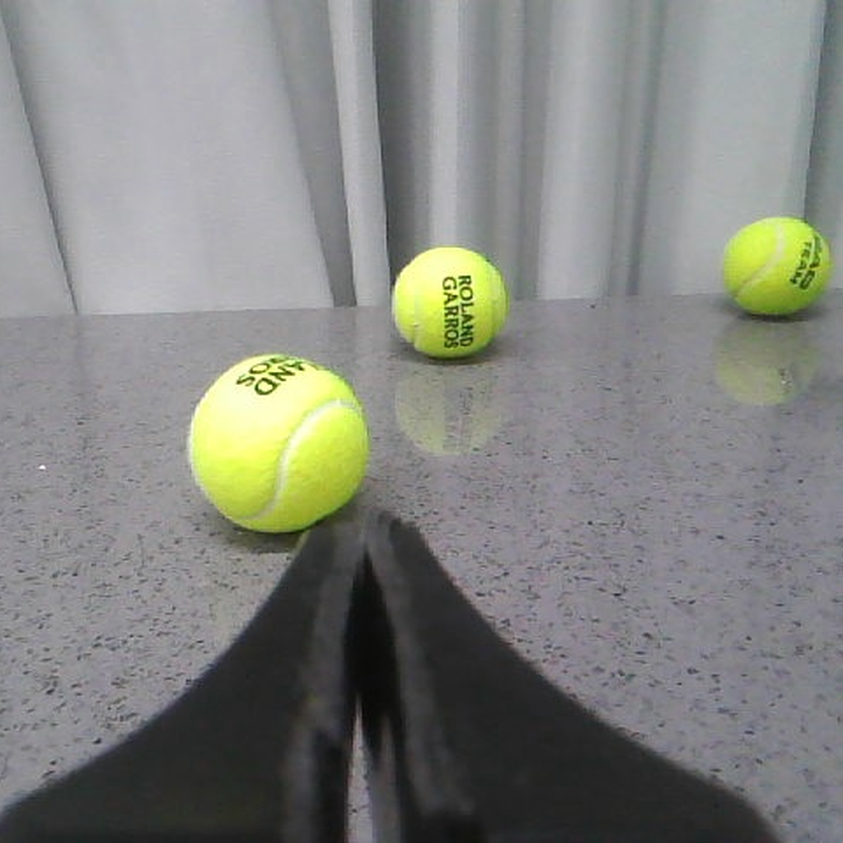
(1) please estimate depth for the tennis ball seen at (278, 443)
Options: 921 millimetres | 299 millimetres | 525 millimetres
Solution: 299 millimetres
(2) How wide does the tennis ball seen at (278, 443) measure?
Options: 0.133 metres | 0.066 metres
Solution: 0.066 metres
